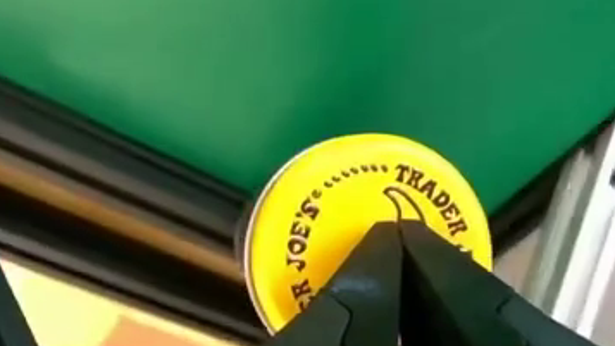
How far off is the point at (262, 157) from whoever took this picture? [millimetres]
About 210 mm
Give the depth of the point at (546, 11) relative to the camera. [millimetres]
About 165 mm
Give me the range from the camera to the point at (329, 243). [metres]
About 0.101 m
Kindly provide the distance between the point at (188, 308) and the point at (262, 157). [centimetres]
About 8.1 cm
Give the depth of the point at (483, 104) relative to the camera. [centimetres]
About 18.8 cm
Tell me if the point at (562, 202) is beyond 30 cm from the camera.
No
